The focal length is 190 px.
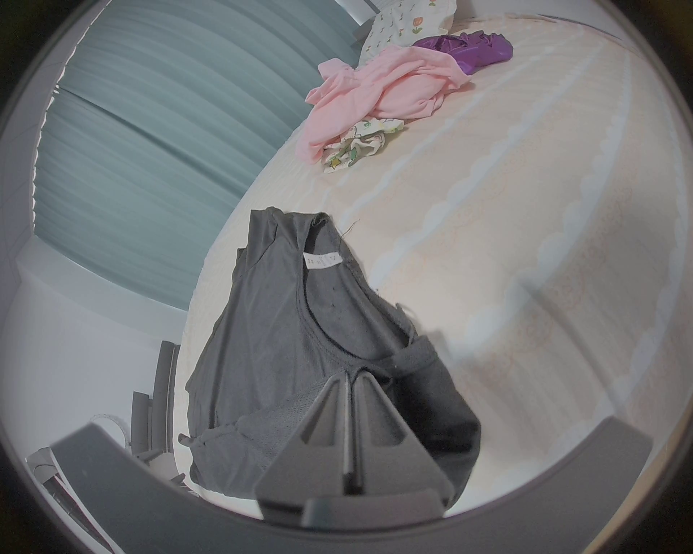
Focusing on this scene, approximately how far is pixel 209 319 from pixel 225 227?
78.9cm

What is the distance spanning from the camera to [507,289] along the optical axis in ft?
0.265

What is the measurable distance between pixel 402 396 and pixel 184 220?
1959 mm

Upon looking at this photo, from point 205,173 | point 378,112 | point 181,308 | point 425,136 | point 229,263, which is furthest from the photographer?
point 181,308

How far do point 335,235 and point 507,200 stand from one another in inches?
5.90

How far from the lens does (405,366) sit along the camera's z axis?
86 mm

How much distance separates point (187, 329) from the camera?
2.434 ft

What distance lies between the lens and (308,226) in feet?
0.709

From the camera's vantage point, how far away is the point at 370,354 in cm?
11.5

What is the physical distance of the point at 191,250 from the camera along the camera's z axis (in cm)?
150.4

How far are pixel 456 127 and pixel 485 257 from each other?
0.499ft

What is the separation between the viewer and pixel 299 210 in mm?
291

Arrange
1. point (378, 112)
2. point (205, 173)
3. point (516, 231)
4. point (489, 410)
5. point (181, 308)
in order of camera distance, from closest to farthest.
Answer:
point (489, 410) < point (516, 231) < point (378, 112) < point (205, 173) < point (181, 308)

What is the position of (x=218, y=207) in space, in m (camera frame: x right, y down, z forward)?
(-1.076, -0.588, 1.339)

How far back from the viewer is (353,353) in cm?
12.4

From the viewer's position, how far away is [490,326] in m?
0.081

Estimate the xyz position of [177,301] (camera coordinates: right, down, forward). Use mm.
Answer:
(-2107, 306, 1823)

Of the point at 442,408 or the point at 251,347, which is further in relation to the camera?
the point at 251,347

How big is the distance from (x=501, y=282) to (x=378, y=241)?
0.096 meters

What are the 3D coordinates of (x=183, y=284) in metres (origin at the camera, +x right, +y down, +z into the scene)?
(-1.857, 0.088, 1.723)

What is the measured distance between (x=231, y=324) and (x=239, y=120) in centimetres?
145.5

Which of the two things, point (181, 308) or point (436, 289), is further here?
point (181, 308)
